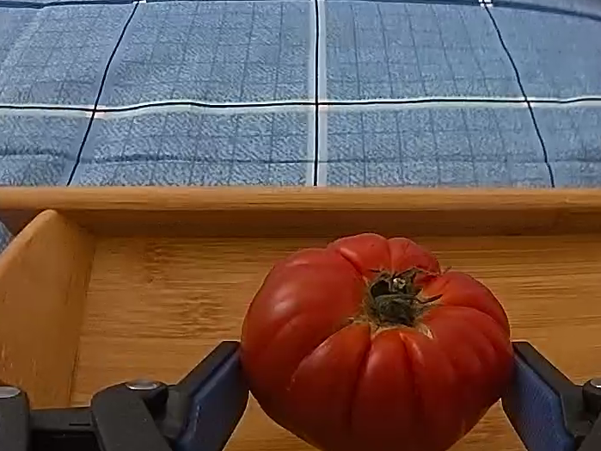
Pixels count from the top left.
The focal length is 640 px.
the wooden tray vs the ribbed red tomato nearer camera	The ribbed red tomato.
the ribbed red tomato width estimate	6cm.
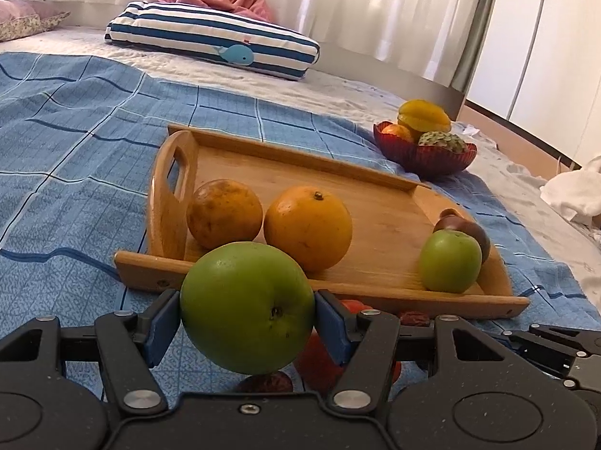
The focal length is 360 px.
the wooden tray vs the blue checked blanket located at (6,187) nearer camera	The blue checked blanket.
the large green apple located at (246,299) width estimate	5cm.
